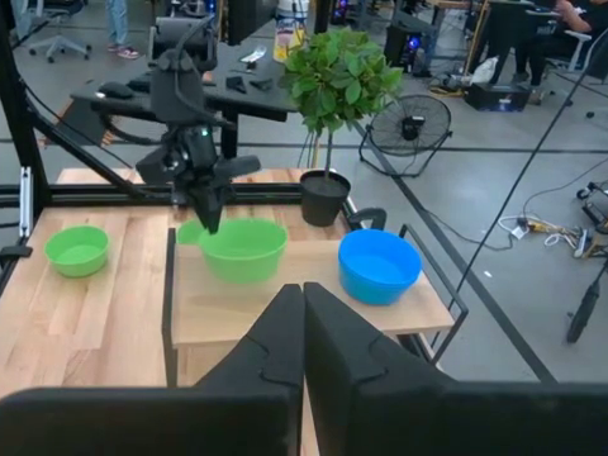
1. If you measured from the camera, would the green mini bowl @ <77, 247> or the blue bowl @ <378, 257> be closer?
The nearer one is the blue bowl.
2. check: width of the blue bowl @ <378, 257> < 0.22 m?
Yep
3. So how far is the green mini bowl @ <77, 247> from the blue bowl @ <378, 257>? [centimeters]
58.5 cm or so.
